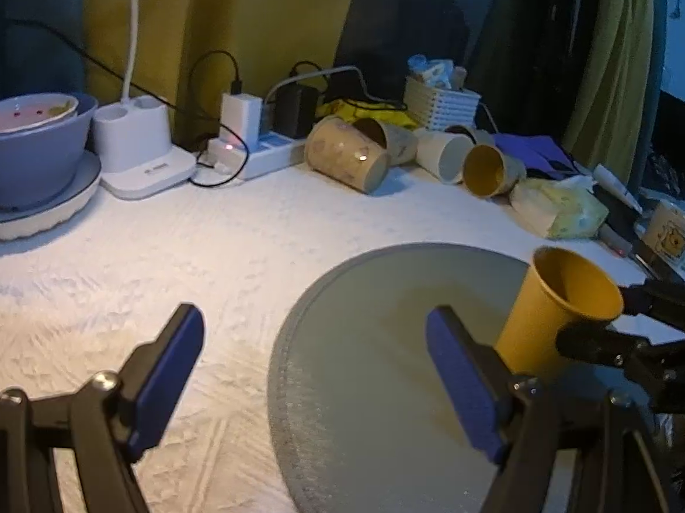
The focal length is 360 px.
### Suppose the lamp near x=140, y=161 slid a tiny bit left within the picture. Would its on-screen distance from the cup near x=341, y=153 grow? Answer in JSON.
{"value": "yes"}

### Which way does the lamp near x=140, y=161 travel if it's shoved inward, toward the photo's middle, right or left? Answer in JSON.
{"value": "right"}

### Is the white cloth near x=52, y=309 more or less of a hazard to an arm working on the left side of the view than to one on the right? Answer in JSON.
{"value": "more"}

